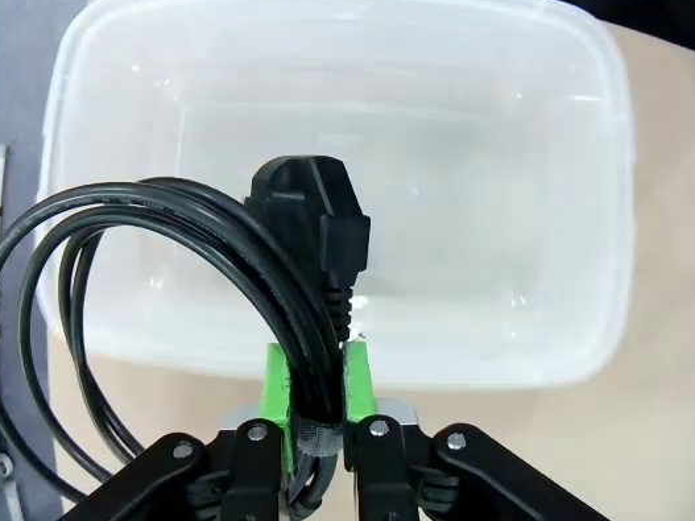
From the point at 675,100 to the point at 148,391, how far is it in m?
0.517

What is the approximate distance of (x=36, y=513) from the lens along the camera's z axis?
127.9 centimetres

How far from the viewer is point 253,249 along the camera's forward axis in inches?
5.15

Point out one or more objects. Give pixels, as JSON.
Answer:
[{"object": "clear plastic bin", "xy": [561, 169]}, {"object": "coiled black cable", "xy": [123, 263]}]

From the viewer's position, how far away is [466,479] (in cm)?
9.6

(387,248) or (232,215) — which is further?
(387,248)

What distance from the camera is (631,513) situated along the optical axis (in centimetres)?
35.8

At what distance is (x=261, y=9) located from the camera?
24.8cm

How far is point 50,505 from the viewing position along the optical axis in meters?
1.279

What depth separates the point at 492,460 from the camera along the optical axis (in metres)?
0.096

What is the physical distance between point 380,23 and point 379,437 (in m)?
0.241

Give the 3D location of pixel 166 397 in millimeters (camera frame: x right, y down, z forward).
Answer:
(-144, 111, 355)

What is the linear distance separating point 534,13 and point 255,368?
0.250m

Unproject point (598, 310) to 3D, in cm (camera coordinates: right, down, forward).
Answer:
(14.0, 2.8, 24.2)

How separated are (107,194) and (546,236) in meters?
0.278

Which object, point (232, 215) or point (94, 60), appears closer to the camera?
point (232, 215)

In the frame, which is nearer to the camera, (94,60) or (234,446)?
(234,446)

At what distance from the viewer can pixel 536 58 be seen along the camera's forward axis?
0.271 meters
